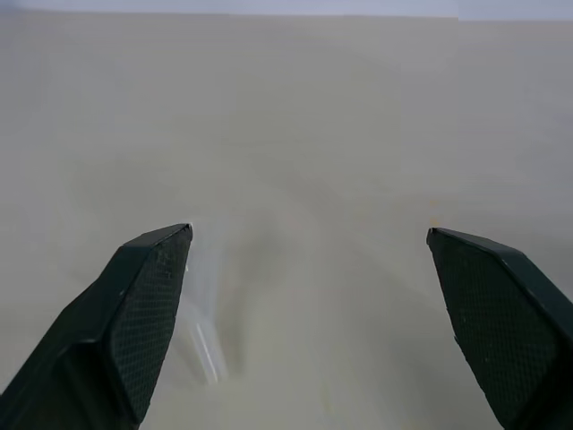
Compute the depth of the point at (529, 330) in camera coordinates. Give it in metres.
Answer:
approximately 0.062 metres
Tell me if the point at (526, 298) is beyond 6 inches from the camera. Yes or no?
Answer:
no
